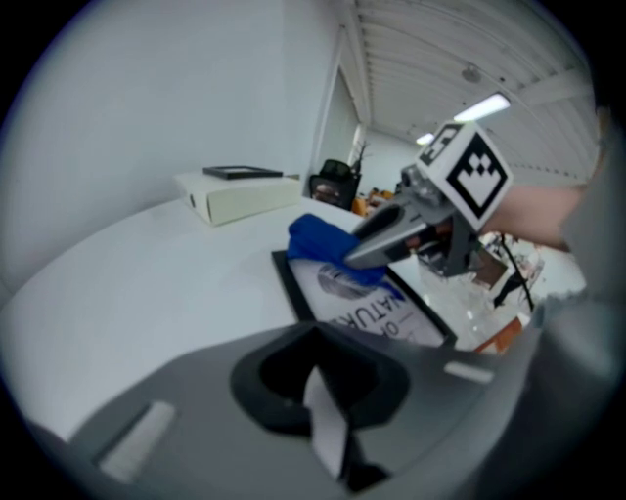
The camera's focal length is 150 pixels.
Which is nearest the camera out of the point at (x=437, y=178) and the cloth at (x=318, y=240)? Answer: the point at (x=437, y=178)
Which is nearest the camera out of the point at (x=276, y=144) and the point at (x=288, y=310)? Answer: the point at (x=288, y=310)
Which is nearest the camera out of the point at (x=189, y=188) and the point at (x=293, y=293)? Answer: the point at (x=293, y=293)
